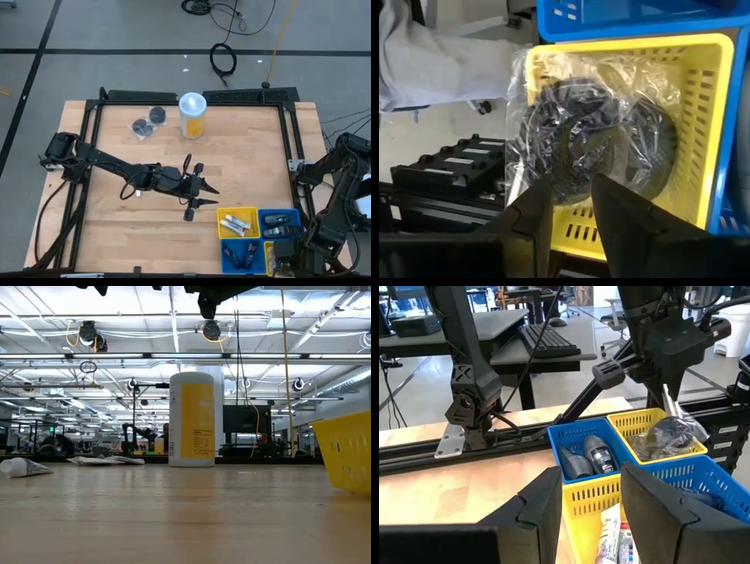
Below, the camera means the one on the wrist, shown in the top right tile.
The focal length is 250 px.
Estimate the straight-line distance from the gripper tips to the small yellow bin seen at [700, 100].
10.1 centimeters.
